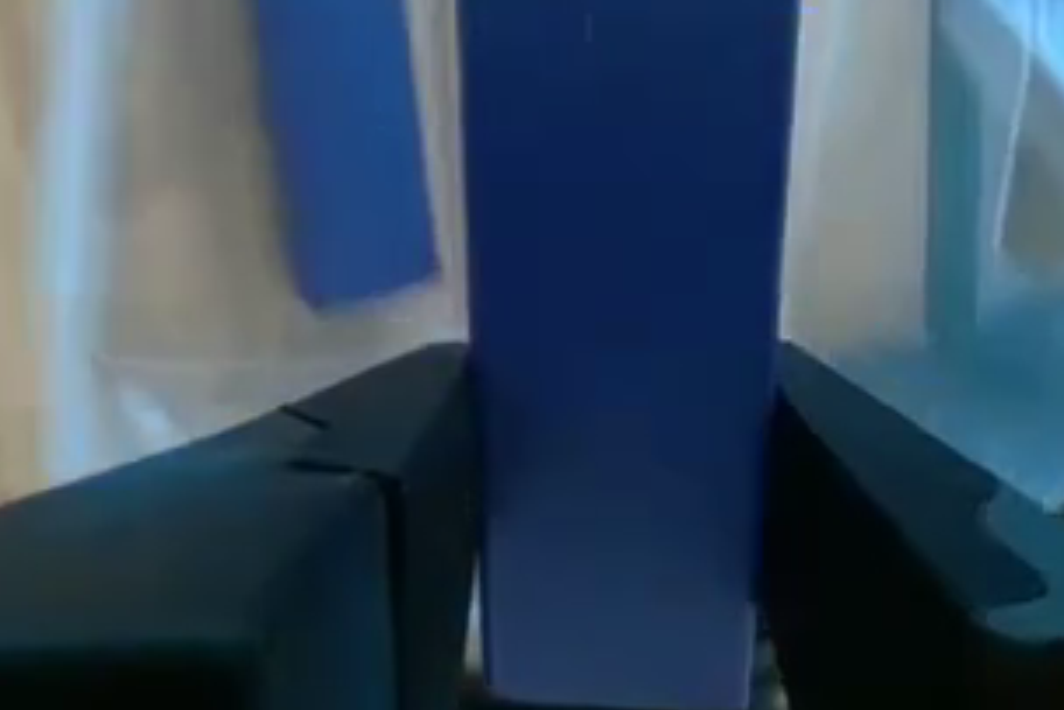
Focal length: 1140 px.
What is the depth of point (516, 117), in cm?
8.2
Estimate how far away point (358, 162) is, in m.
0.218
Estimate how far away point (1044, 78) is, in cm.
24.6
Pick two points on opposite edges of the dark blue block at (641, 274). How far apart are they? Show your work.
Real size ≈ 2.3 cm
Edge pixels: (474, 274), (778, 274)
Apparent size = 778 - 474 = 304 px
